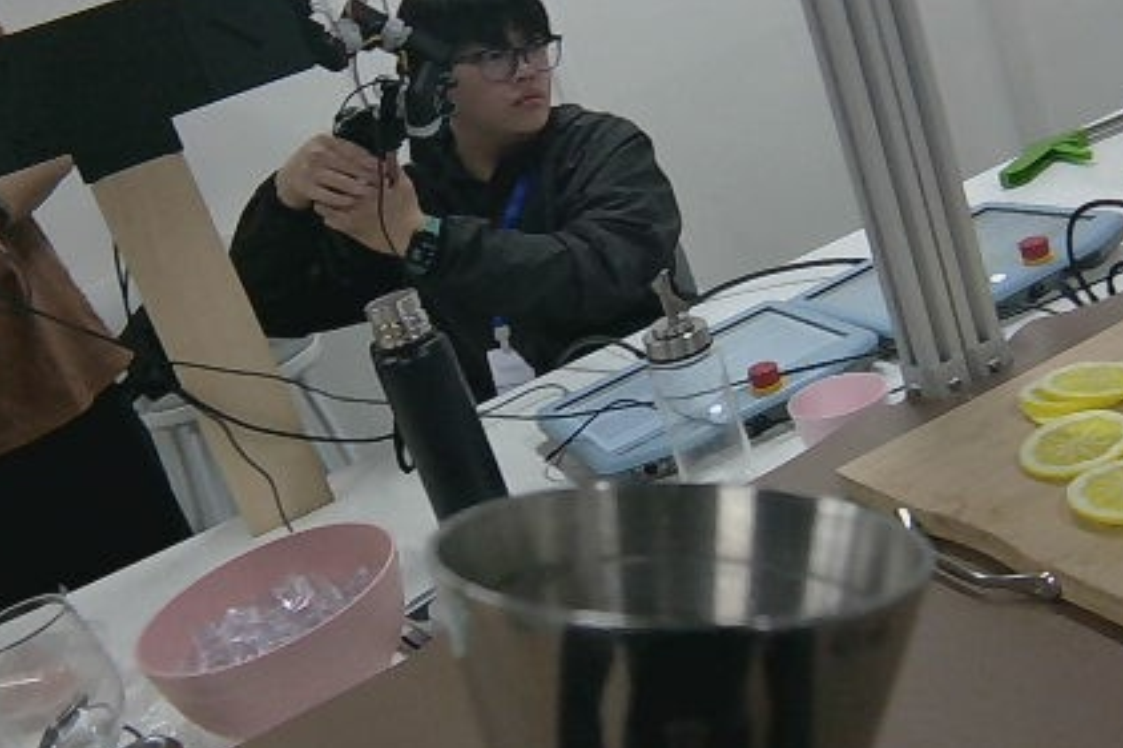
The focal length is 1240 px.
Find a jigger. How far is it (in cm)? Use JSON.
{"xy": [682, 650], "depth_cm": 17.4}
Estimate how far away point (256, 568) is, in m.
0.971
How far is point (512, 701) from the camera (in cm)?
18.7
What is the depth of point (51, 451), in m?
1.599
